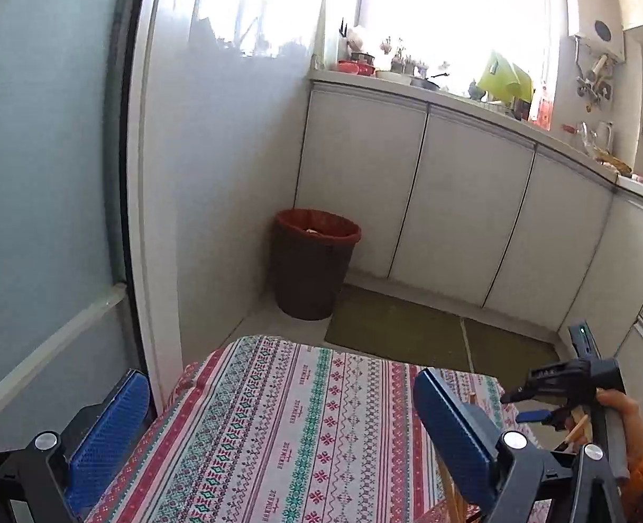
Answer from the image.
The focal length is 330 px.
### How far from the camera would you say the surface at <63, 440> is in centimeters? Round it. Digits only.
6

### Tell me how far into the scene the surface at <438, 69> sits, measured from the camera. (Unit: centimeters) Round it. Digits only.
136

### How far is the surface at <109, 221> from me, looking through this camera in centimeters? Round it. Digits only.
25

